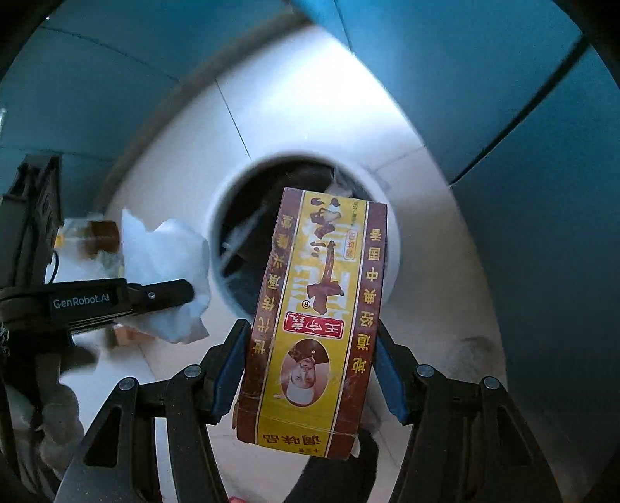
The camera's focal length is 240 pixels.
(1) How far is the spot at 436,151 to the spot at 120,361, in millimeters? A rough figure will do. Just the number.
Solution: 1192
(2) How far is the spot at 515,260 to the spot at 348,149, in millimeters? A rough figure will do. Just the number.
Solution: 346
(3) How far is the spot at 324,126 to the spot at 130,331, in millimeters? A rough figure will do. Just the number.
Solution: 858
(4) what is distance of the spot at 324,126 to the camera
(Unit: millimeters) A rough figure will do. Just the number.
Solution: 428
(5) Camera-wise, the spot at 436,151 or the spot at 130,331, which is closer?
Solution: spot at 436,151
(6) Seen from the camera, which is farther off, the spot at 120,361 or the spot at 348,149?
Solution: spot at 120,361
